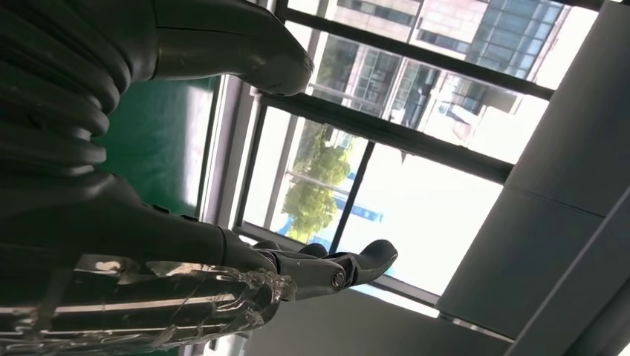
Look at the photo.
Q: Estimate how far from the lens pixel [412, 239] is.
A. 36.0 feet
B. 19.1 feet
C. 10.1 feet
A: C. 10.1 feet
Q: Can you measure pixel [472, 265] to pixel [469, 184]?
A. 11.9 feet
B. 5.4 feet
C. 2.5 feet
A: C. 2.5 feet
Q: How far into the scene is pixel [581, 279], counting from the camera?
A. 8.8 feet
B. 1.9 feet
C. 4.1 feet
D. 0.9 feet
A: A. 8.8 feet
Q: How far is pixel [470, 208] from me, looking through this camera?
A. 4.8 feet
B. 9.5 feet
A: B. 9.5 feet
